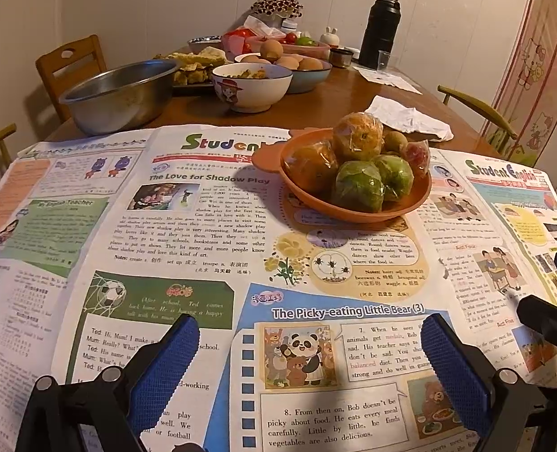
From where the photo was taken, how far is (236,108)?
1.189ft

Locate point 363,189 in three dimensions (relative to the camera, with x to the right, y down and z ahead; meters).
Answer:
(0.058, -0.026, 0.183)

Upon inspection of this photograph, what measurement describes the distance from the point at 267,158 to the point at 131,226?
0.408ft

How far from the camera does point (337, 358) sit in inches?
5.36

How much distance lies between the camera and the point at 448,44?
3.237 feet

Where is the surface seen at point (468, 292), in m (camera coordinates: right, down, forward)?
(0.145, 0.050, 0.171)

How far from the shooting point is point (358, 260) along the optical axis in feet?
0.619

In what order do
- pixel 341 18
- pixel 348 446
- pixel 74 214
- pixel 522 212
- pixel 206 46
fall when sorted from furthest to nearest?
pixel 341 18 → pixel 206 46 → pixel 522 212 → pixel 74 214 → pixel 348 446

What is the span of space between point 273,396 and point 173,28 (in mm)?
1296

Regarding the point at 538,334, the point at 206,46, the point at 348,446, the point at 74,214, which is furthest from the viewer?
the point at 206,46

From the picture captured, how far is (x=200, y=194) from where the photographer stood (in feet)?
0.743

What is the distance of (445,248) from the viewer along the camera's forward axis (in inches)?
8.03

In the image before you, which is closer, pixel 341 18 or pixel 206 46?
pixel 206 46

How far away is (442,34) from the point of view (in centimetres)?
94.8

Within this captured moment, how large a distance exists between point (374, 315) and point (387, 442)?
7.9cm

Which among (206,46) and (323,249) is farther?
(206,46)

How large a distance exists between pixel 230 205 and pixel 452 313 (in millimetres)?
187

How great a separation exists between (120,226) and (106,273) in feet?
0.149

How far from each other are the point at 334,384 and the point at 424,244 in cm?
14.0

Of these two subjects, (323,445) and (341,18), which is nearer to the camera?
(323,445)

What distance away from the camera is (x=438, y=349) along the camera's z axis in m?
0.086

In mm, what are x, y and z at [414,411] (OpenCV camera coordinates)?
(71, 100, 111)

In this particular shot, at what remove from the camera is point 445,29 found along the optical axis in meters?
0.926
